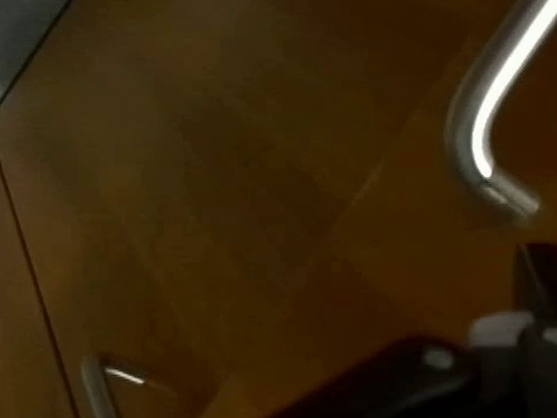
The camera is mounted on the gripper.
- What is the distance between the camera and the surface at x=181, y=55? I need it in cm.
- That's 57.9 cm.
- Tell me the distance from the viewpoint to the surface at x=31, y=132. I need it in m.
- It's 0.783 m away.
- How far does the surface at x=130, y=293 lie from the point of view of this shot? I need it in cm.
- 48.0 cm.
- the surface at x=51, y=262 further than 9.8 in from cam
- yep
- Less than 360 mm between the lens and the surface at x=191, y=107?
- nope
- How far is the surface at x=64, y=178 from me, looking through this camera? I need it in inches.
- I'd say 25.4 in.
